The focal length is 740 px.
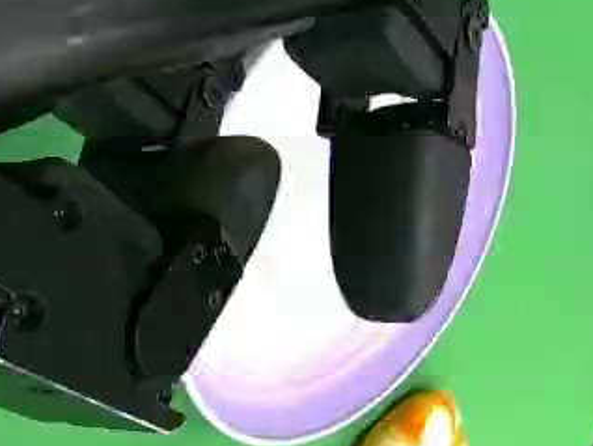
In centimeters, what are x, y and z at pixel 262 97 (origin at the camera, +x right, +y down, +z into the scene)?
(-1.2, -4.4, 25.9)

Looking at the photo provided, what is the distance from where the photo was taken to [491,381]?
0.496 m

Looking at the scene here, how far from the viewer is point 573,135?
0.463m

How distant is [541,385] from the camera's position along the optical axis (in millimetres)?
572

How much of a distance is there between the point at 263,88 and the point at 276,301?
0.092 m

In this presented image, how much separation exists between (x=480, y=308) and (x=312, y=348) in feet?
0.509

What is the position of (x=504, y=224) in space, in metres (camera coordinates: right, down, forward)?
(0.125, 0.001, 0.432)

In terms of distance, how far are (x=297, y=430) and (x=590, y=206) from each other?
12.43 inches

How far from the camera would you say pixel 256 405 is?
30.6 centimetres

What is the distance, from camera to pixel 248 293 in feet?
0.953

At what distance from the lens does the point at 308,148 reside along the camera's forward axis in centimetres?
28.6

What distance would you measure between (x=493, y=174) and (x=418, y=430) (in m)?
0.145

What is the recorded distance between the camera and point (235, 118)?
25.3 centimetres

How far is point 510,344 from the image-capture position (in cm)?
50.0

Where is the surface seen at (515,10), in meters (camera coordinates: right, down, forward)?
(0.112, -0.109, 0.362)

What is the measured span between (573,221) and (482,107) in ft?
0.731

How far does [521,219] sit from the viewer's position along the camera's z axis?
44.8 cm
